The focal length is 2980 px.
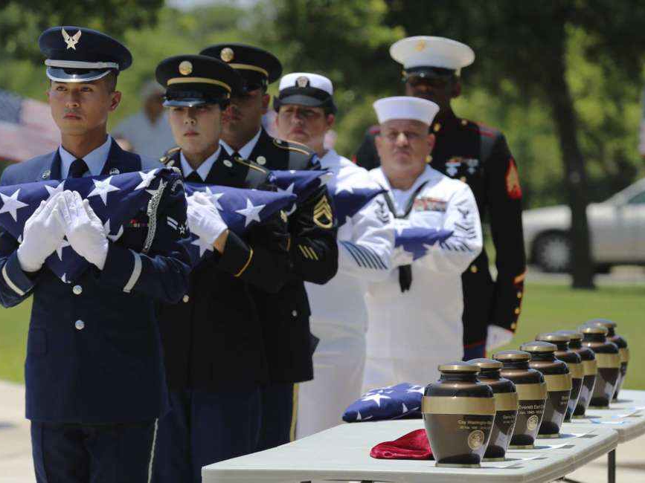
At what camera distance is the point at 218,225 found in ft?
32.3

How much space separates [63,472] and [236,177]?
7.72ft

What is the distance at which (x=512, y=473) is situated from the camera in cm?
721

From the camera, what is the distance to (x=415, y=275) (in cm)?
1349

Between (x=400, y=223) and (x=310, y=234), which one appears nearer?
(x=310, y=234)

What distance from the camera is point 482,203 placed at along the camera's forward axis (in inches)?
562

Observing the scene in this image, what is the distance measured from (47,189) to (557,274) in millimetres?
48546

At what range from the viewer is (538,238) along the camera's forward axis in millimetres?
56522

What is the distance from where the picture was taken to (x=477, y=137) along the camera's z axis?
1421 centimetres

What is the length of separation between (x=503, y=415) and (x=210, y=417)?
7.48ft

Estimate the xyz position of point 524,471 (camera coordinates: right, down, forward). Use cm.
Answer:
(49, 56, 730)

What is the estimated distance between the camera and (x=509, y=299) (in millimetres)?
14091

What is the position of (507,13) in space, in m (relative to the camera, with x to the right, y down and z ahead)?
(2.90, -3.57, 46.67)

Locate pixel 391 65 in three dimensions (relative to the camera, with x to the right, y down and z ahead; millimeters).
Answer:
(1097, -2802, 47225)

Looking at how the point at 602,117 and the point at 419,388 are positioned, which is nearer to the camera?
the point at 419,388

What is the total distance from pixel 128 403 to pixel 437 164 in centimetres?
579

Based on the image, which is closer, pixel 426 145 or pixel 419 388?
pixel 419 388

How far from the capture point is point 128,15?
48891 mm

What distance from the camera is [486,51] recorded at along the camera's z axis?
46.4 metres

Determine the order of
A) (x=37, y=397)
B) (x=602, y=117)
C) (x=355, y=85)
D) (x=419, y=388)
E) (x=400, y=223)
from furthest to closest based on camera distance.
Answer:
(x=602, y=117) → (x=355, y=85) → (x=400, y=223) → (x=419, y=388) → (x=37, y=397)

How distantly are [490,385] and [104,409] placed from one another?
1148mm

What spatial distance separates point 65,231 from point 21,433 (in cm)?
1091

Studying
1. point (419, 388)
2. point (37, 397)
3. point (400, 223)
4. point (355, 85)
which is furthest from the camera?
point (355, 85)
